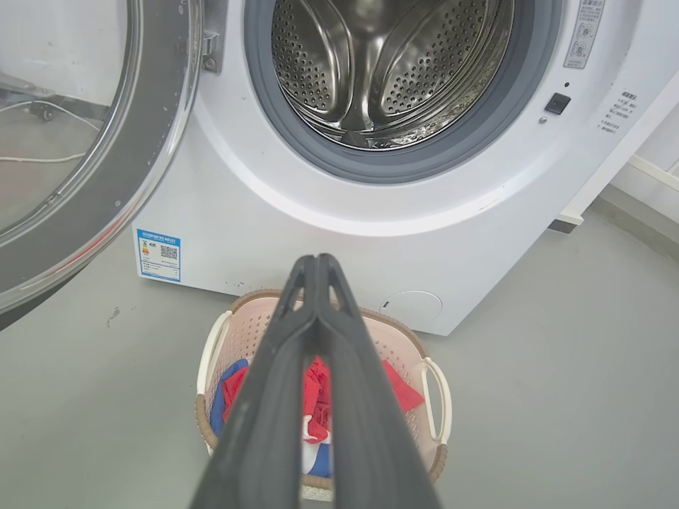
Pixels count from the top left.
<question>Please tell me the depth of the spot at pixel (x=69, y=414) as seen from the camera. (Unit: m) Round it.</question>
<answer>approximately 0.45 meters</answer>
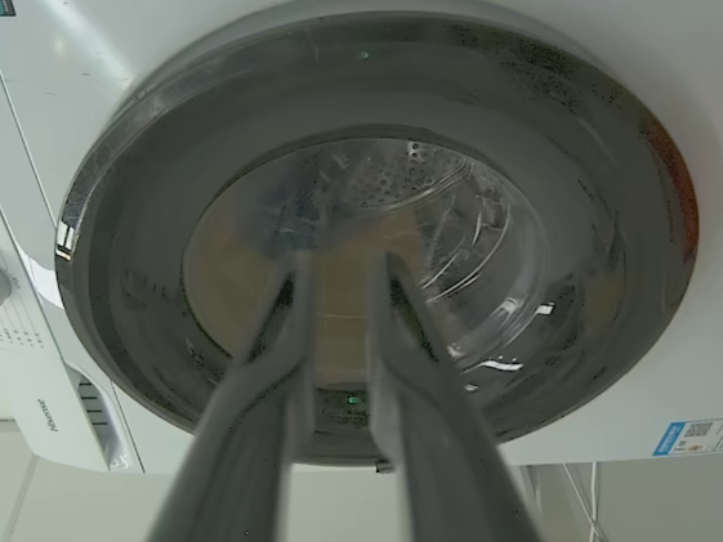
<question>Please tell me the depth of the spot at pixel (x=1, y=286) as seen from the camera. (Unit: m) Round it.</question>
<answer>approximately 0.53 meters</answer>
